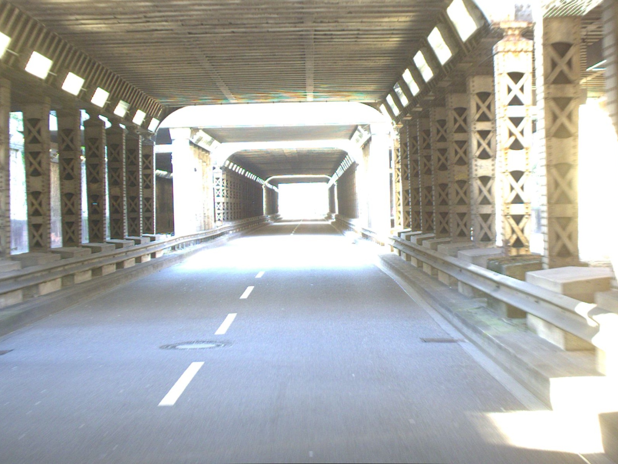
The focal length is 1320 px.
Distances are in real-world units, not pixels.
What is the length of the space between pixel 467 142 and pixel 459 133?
21 cm

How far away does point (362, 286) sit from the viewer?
79.6ft

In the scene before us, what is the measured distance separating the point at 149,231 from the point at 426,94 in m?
9.99

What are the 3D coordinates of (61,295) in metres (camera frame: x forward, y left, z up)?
(21.74, 4.05, -1.04)

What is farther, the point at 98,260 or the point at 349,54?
the point at 349,54

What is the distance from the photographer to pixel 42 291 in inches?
863

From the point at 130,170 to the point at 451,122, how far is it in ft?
32.9

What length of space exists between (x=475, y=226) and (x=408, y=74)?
963cm

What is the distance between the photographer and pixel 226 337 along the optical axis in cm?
1578

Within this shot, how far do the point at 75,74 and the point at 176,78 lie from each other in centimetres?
777

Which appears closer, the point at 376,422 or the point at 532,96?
the point at 376,422

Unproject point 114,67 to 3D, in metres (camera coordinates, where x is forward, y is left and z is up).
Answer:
(29.29, 4.30, 3.60)

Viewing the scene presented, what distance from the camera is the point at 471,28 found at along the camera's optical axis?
20.2 metres

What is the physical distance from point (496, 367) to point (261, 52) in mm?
15936

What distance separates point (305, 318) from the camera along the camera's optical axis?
18151 millimetres

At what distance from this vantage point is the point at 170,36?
2453cm

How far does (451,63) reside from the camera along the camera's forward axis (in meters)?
25.2

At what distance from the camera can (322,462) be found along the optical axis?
8112mm

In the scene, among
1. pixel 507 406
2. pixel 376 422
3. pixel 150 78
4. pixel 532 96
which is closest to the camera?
pixel 376 422

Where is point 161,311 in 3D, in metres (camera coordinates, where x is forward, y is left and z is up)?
(20.07, 2.24, -1.19)

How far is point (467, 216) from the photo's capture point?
24.3m

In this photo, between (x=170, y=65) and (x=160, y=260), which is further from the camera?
(x=160, y=260)

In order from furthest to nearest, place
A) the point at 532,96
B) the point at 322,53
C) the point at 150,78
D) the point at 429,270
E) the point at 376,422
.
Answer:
1. the point at 150,78
2. the point at 322,53
3. the point at 429,270
4. the point at 532,96
5. the point at 376,422
